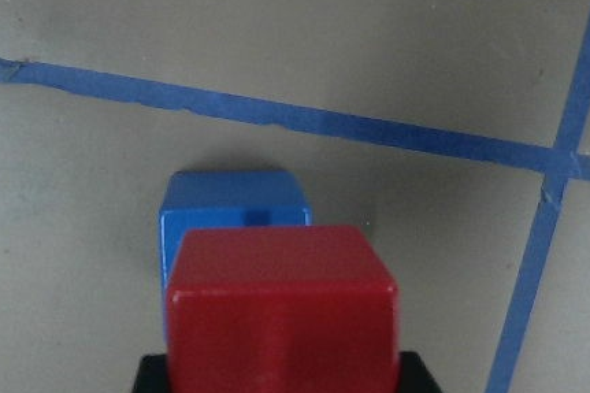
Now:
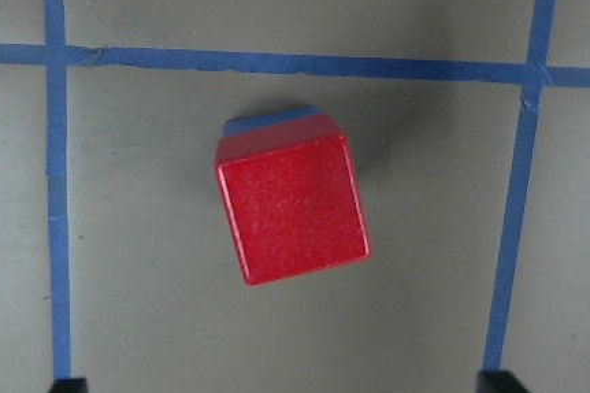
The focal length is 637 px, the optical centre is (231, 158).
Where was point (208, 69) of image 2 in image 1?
[157, 105]
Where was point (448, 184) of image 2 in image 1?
[440, 283]
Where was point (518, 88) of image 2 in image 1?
[539, 176]
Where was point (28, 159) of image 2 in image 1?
out of view
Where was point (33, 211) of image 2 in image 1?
out of view
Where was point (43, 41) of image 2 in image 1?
out of view
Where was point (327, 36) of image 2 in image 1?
[313, 83]
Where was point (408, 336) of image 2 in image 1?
out of view
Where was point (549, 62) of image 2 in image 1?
[582, 149]
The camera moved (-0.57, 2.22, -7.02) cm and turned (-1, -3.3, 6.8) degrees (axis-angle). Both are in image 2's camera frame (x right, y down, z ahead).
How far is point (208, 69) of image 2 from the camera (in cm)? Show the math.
Match in image 1: (157, 105)
Lens distortion: small
With the camera's turn undone = (157, 105) rotated by (1, 3.3, -6.8) degrees = (187, 101)
Disparity in y = 101 - 69 = 32 px
Pixels from centre = 101 - 158 = -57 px
Depth = (focal length × move down - pixels from centre × move ahead) / disparity = (637 × 2.22 - (-57) × (-7.02)) / 32 = (1414.14 - 400.14) / 32 = 1014 / 32 = 31.7 cm
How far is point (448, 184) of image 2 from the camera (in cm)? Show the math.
Match in image 1: (440, 283)
Lens distortion: small
With the camera's turn undone = (440, 283) rotated by (1, 3.3, -6.8) degrees = (494, 246)
Disparity in y = 246 - 184 = 62 px
Pixels from centre = 246 - 158 = 88 px
Depth = (focal length × move down - pixels from centre × move ahead) / disparity = (637 × 2.22 - 88 × (-7.02)) / 62 = (1414.14 - (-617.76)) / 62 = 2031.9 / 62 = 32.8 cm
